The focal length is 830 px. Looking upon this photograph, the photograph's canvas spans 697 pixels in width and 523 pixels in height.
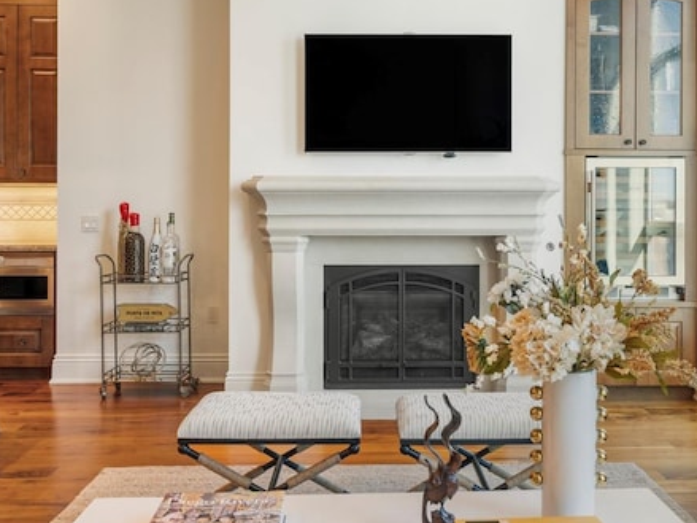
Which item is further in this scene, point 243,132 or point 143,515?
point 243,132

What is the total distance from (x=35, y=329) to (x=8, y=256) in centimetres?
51

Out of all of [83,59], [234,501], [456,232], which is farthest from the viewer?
[83,59]

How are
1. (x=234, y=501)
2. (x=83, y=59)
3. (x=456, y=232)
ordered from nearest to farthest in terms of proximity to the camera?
(x=234, y=501), (x=456, y=232), (x=83, y=59)

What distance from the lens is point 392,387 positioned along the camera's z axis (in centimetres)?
475

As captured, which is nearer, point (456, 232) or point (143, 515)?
point (143, 515)

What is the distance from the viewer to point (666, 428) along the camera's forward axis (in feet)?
13.7

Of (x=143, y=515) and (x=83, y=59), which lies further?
(x=83, y=59)

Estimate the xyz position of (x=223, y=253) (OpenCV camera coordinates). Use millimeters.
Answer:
(-815, -53, 5499)

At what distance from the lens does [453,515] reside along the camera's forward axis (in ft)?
5.61

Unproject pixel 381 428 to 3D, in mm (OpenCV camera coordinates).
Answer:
(178, 882, 4412)

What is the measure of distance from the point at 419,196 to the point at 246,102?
1.14 meters

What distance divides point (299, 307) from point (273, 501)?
2.91 metres

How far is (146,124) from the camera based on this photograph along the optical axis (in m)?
5.45

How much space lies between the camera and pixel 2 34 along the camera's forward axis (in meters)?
5.68

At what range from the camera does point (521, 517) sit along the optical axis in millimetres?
1710

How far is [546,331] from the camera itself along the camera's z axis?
1.61 meters

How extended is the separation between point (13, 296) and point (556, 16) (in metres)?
3.86

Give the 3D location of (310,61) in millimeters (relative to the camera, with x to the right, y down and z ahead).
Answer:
(-212, -1127, 4694)

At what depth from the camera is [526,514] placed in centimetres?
179

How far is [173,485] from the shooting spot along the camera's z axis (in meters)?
3.43

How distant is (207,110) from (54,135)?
1.07 m

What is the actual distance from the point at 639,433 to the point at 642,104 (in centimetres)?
190
